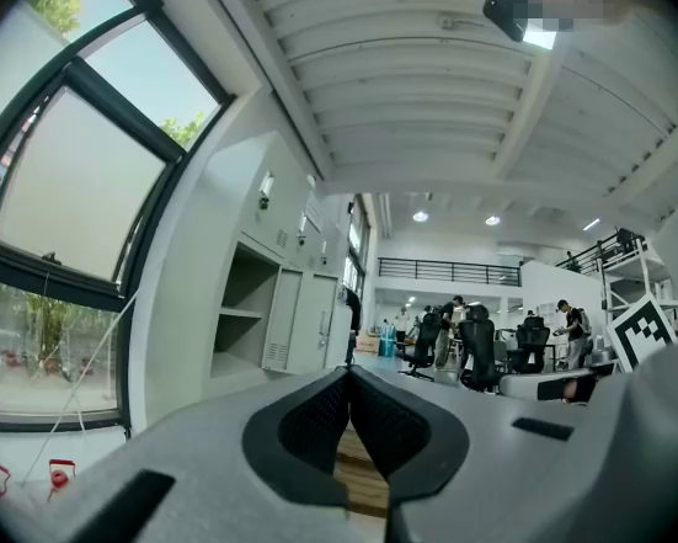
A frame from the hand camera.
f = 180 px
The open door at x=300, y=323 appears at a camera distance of 0.705 m.
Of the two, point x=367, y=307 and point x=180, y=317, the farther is point x=367, y=307.
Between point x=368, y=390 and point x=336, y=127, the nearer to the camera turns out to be point x=368, y=390.
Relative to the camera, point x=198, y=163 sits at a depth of 0.780 m.
